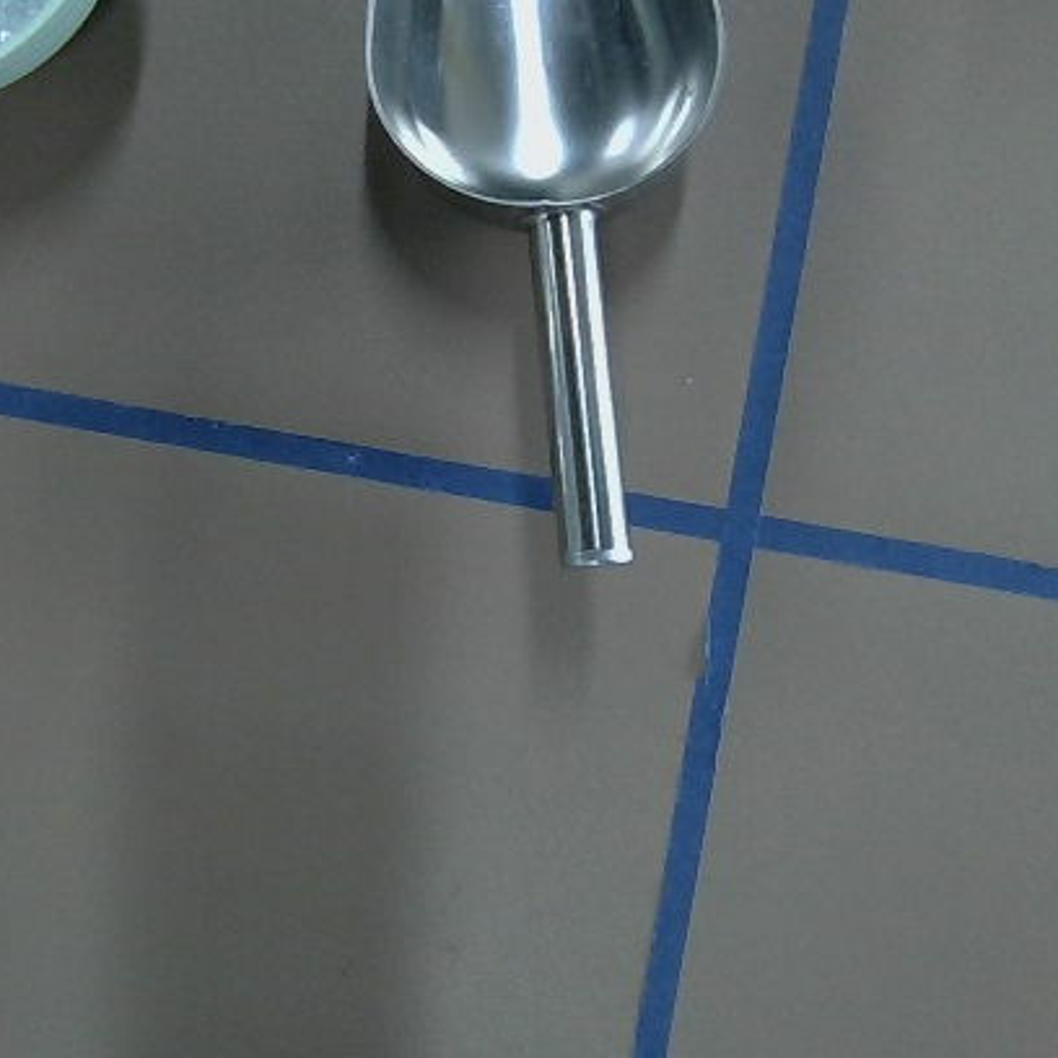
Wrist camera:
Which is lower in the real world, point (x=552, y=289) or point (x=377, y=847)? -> Point (x=377, y=847) is lower.
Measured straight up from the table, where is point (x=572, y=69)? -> It's 26 millimetres up.
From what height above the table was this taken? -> It's 362 millimetres up.
